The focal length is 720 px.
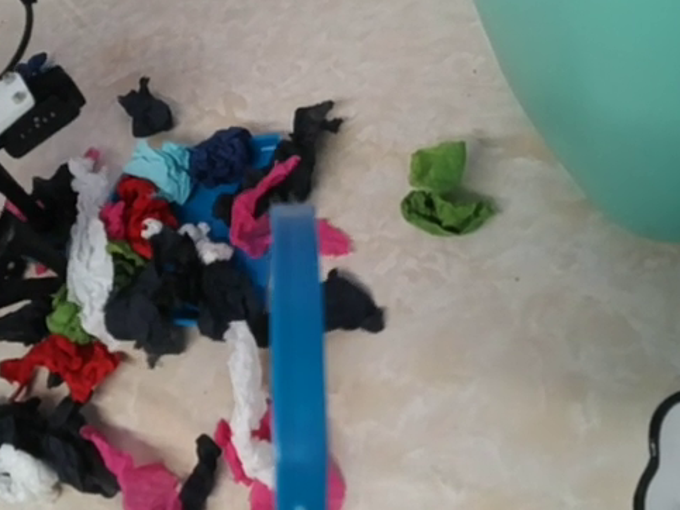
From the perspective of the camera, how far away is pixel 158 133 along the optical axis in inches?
19.53

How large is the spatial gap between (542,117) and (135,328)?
241 mm

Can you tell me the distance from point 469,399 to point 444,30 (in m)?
0.236

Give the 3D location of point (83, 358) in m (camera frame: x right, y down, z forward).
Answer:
(-0.153, 0.062, 0.411)

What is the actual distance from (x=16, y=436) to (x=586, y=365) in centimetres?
30.7

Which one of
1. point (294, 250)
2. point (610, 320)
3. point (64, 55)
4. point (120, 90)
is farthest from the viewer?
point (64, 55)

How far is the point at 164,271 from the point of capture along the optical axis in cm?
39.6

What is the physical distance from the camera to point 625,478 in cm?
28.9

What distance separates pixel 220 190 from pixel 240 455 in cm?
16.8

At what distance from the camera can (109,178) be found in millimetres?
496

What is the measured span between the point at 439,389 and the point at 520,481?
0.190 ft

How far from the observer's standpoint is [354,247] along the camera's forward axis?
0.393 m

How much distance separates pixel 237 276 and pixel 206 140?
0.096 meters

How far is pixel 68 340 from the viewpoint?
41.9 cm

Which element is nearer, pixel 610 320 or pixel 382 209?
pixel 610 320

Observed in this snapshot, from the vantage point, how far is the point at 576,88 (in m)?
0.260

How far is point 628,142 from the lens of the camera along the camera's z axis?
26.4cm

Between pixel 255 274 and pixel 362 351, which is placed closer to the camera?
pixel 362 351

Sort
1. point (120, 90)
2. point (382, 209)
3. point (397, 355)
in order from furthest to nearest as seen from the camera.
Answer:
point (120, 90), point (382, 209), point (397, 355)

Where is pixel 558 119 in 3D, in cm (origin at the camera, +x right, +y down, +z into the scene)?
(9.6, -5.9, 30.7)

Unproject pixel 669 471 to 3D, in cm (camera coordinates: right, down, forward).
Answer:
(12.5, 8.1, 25.4)

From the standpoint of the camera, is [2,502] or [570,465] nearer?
[570,465]

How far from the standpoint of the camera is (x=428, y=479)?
1.051 ft
